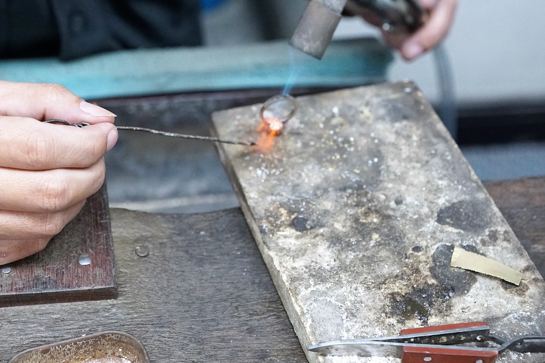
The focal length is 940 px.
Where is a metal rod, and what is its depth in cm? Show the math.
Position in the image: (159, 133)
Endpoints: (45, 121), (254, 143)
Apparent span = √((254 − 45)² + (143 − 121)²) = 210 px
Physical span ≈ 10.6 cm
Depth = focal length × physical span / apparent span = 940 × 10.6 / 210 = 47.4 cm
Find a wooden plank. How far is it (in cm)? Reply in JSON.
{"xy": [58, 266], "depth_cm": 45.3}
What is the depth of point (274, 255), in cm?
45.4
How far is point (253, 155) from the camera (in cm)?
50.4
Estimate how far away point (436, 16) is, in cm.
63.4
